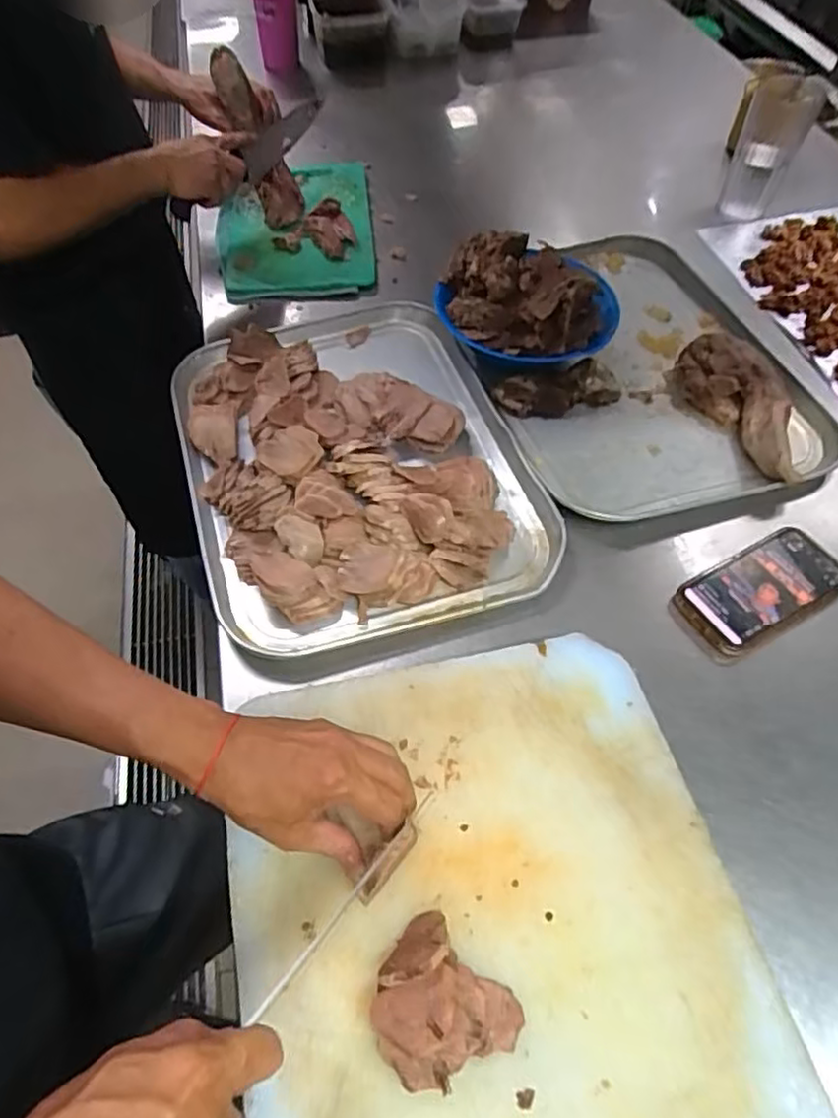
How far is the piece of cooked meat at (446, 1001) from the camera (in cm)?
41.0
